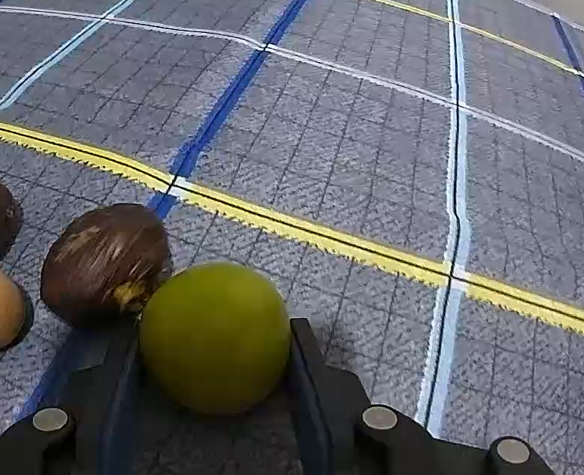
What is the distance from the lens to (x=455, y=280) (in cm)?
15.2

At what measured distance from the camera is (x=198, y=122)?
0.601ft

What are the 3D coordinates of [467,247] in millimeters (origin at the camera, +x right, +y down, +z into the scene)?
(65, 4, 161)

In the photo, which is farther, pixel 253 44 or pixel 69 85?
pixel 253 44

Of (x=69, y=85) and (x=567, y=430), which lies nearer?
(x=567, y=430)

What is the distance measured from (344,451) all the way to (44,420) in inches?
2.13

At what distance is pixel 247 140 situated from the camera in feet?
0.587

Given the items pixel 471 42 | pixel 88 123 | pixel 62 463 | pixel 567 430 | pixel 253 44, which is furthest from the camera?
pixel 471 42

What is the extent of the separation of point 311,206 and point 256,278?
0.062 meters

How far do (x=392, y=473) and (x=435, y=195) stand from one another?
0.127 metres

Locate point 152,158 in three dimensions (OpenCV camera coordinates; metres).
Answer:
(-0.053, -0.030, 0.167)

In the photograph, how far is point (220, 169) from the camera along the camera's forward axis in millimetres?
168

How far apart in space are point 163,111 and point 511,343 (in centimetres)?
16.3

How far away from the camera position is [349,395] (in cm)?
9.0

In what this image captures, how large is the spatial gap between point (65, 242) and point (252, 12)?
197 mm

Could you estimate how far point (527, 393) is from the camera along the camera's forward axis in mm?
129

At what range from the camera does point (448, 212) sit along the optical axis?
0.170 metres

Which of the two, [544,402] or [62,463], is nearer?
[62,463]

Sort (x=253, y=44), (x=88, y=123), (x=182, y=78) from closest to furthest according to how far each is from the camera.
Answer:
(x=88, y=123) → (x=182, y=78) → (x=253, y=44)

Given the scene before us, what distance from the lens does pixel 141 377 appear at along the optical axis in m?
0.102

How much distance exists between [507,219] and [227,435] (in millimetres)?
133

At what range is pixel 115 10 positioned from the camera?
241mm

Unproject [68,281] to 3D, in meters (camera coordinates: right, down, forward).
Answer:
(-0.055, 0.012, 0.104)
